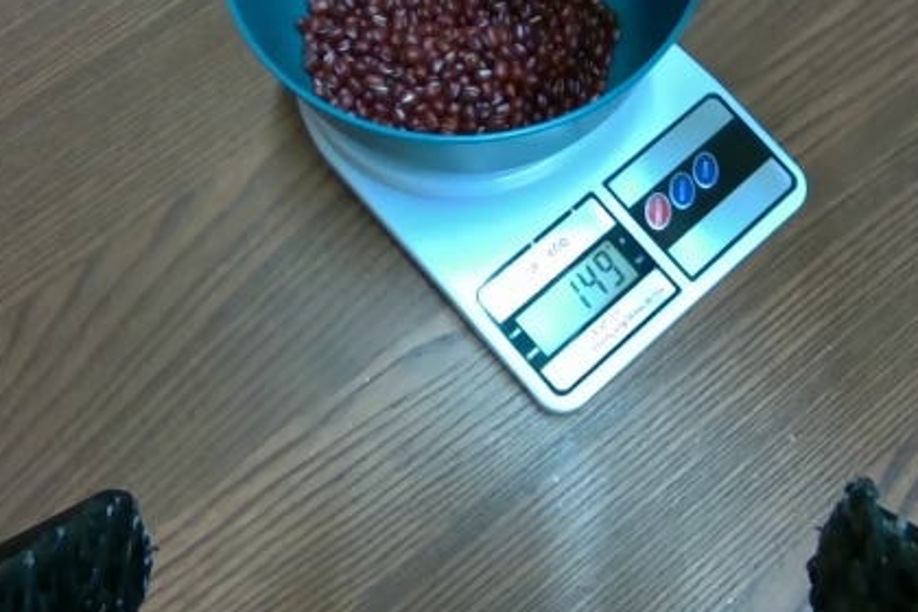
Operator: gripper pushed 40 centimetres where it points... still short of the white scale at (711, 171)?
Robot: no
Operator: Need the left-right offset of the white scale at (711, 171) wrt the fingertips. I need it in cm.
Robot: 9.3 centimetres right
